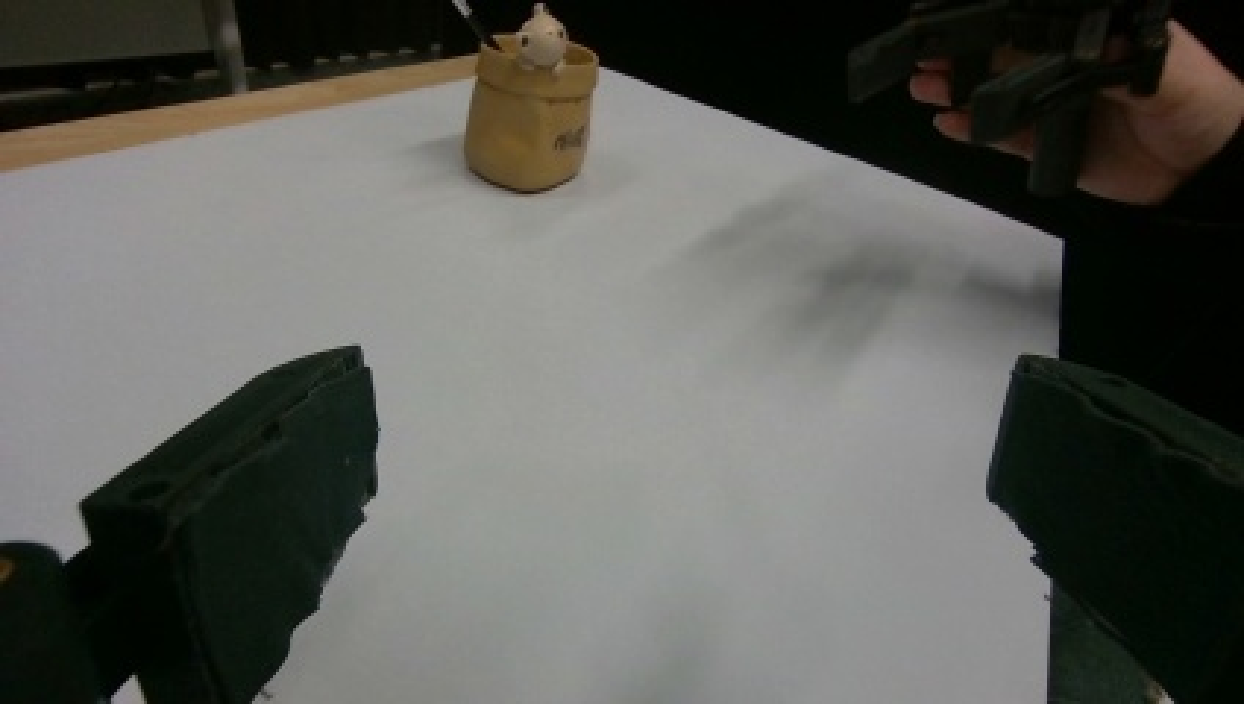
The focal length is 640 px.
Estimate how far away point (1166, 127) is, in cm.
31.2
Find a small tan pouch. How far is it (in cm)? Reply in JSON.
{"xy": [523, 145], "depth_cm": 38.9}
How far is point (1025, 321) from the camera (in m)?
0.400
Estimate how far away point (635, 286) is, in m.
0.345
